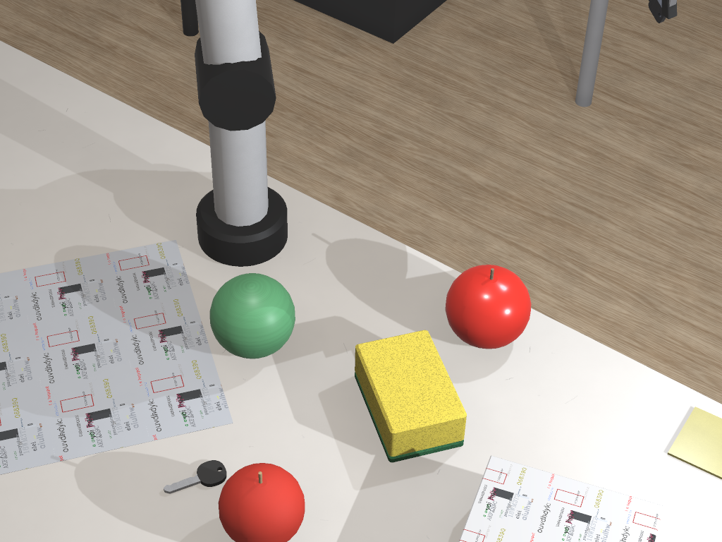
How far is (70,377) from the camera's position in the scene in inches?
43.48

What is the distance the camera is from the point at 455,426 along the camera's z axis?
104.3 cm

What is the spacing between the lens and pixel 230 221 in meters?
1.179

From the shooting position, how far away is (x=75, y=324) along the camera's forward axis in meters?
1.145

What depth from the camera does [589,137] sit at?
2365 millimetres

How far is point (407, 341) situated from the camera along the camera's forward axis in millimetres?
1089

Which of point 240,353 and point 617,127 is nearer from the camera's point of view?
point 240,353

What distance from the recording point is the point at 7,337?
44.61 inches

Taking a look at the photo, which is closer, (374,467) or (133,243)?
(374,467)

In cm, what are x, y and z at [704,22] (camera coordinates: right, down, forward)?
(63.1, -45.6, 261.1)

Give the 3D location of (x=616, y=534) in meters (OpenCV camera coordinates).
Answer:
(0.172, 0.177, 0.958)

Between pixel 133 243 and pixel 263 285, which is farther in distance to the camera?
pixel 133 243

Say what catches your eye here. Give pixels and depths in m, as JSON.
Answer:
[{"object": "sponge", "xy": [410, 396], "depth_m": 1.050}, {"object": "key", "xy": [202, 477], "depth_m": 1.034}]

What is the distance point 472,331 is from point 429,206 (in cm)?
114.3

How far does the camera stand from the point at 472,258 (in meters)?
2.152

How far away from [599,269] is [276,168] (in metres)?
0.543

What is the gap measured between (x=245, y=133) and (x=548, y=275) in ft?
3.569

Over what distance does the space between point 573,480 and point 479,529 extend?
80 millimetres
